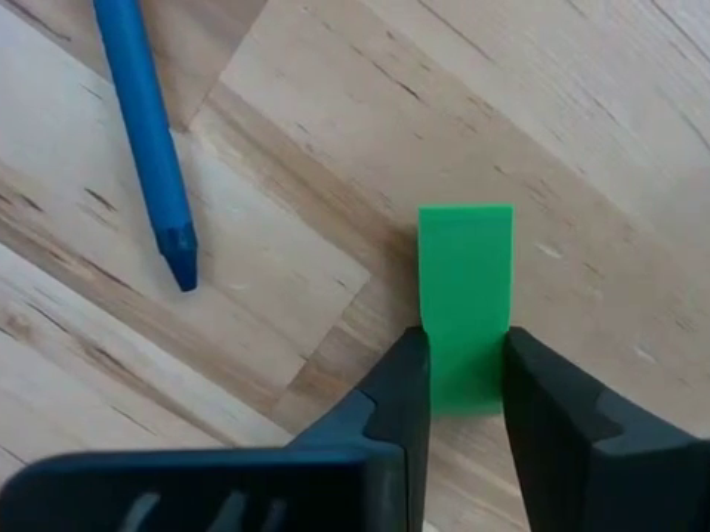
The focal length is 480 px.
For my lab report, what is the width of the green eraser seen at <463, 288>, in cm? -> 1.7 cm
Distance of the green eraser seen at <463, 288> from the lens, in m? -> 0.091 m
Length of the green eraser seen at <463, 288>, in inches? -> 1.7 in
